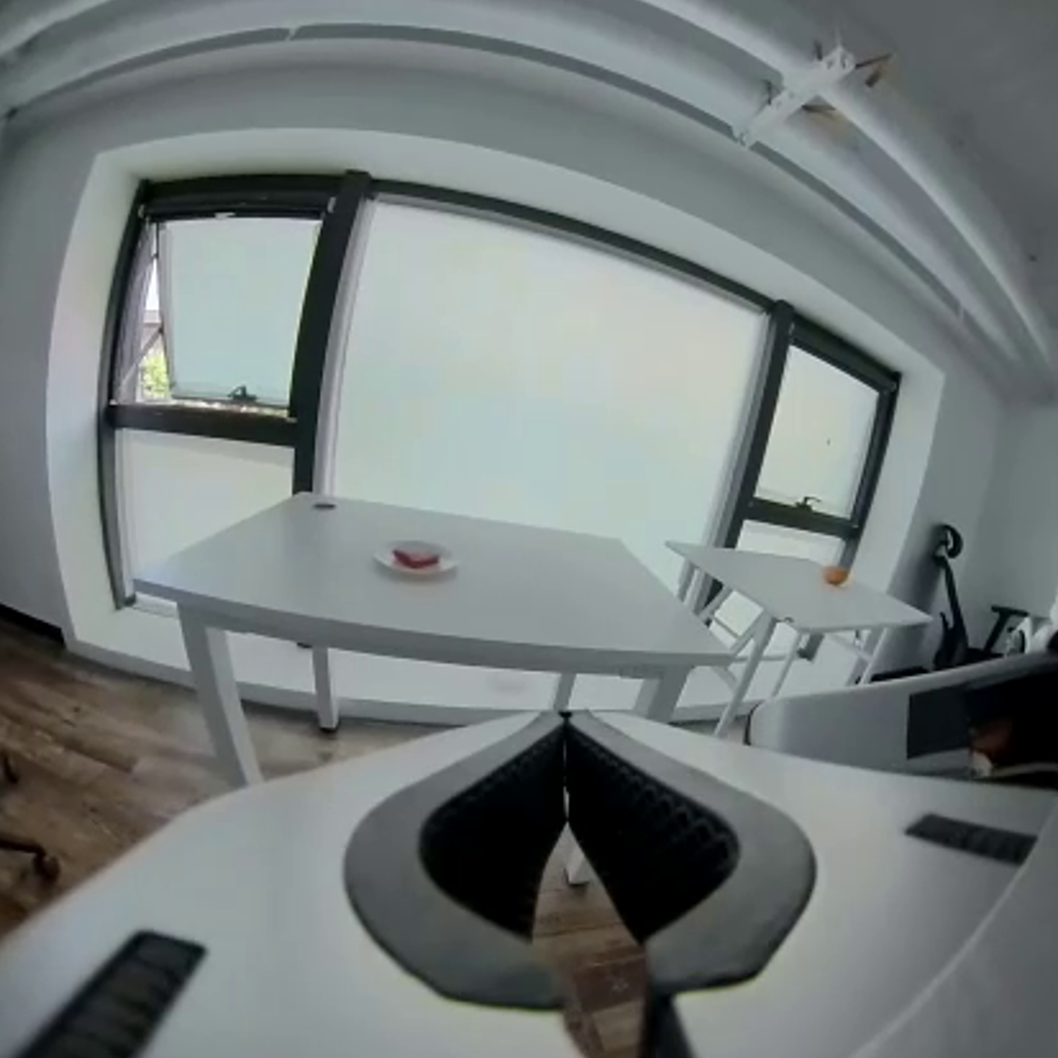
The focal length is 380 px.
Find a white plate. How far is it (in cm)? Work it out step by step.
Position in the image: (385, 554)
Edges: (377, 559), (454, 559)
Span in the image = 454 - 377 = 77 px
Real span ≈ 13.2 cm
Distance = focal length · real span / span in the image = 380 · 13.2 / 77 = 65.1 cm
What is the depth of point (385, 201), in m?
0.972
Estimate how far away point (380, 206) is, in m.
0.977
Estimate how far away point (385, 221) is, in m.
0.998
